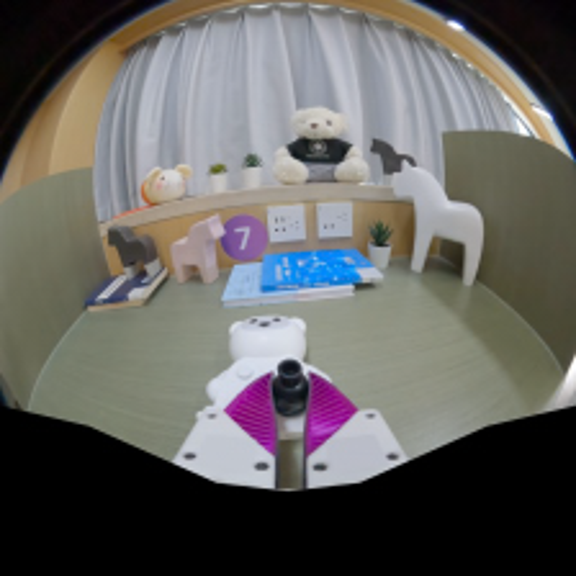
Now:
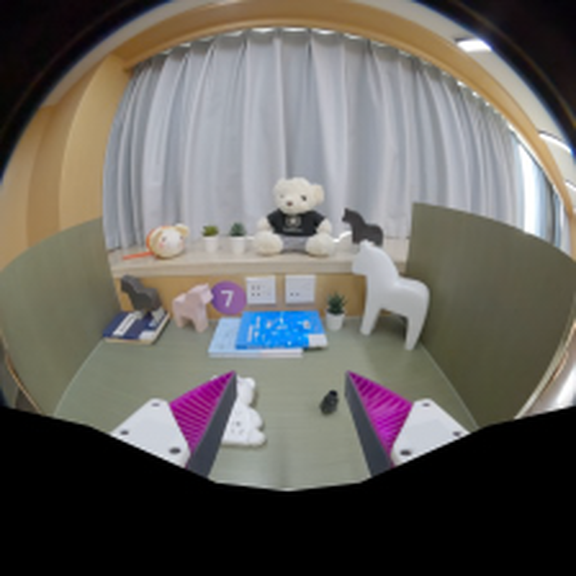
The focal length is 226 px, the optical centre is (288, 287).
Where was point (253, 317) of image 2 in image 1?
[278, 258]
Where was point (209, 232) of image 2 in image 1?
[217, 170]
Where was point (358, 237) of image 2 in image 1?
[389, 169]
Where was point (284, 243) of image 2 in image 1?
[309, 171]
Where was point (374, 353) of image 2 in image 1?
[435, 289]
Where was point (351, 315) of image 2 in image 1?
[394, 253]
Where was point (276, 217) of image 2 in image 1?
[297, 146]
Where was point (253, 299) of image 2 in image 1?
[276, 236]
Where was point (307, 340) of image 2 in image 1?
[357, 275]
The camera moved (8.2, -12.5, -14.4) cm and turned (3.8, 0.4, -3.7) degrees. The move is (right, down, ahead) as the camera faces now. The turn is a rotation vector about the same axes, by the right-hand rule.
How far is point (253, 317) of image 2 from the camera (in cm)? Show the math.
In image 1: (278, 258)
Lens distortion: small
With the camera's turn undone = (278, 258) rotated by (-3.8, -0.4, 3.7) degrees = (278, 272)
Shift in y = 272 - 317 = -45 px
Pixels from centre = 272 - 287 = -15 px
Depth = (focal length * move down - pixels from centre * move ahead) / shift = (226 * (-12.5) - (-15) * (-14.4)) / (-45) = (-2825 - 216) / (-45) = -3041 / (-45) = 67.6 cm
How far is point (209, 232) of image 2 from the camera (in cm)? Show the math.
In image 1: (217, 170)
Lens distortion: too large to triangulate
Depth by eye ≈ 73.4 cm
